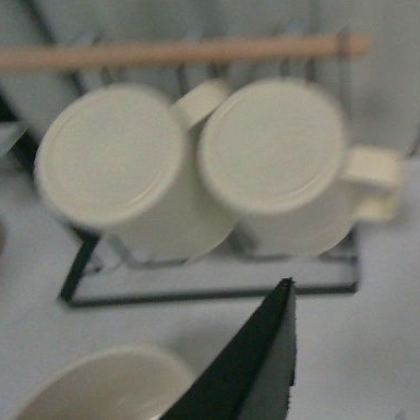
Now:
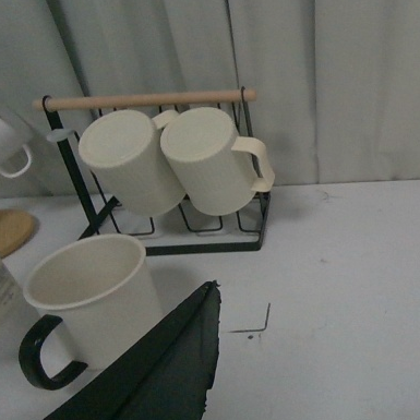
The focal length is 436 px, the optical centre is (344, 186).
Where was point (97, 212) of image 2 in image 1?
hidden
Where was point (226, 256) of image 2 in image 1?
[306, 306]
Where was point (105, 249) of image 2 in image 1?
[119, 373]
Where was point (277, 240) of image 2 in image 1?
[380, 272]
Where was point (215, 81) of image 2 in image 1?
[275, 7]
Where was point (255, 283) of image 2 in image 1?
[364, 364]
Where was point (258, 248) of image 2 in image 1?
[353, 291]
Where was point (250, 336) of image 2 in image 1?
out of view
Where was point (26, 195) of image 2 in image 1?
out of view
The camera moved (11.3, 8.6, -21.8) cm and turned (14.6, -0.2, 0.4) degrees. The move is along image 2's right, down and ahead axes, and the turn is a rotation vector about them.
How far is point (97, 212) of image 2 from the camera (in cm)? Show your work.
Same point in image 1: hidden, so can't triangulate
Depth by eye ≈ 57.9 cm
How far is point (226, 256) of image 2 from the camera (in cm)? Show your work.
Same point in image 1: (306, 306)
Lens distortion: small
With the camera's turn undone = (306, 306) rotated by (-14.6, 0.2, -0.4) degrees = (305, 438)
Disparity in y = 438 - 256 = 182 px
Pixels from centre = 438 - 186 = 252 px
Depth = (focal length · move down - pixels from centre · move ahead) / disparity = (436 · 8.6 - 252 · (-21.8)) / 182 = (3749.6 - (-5493.6)) / 182 = 9243.2 / 182 = 50.8 cm
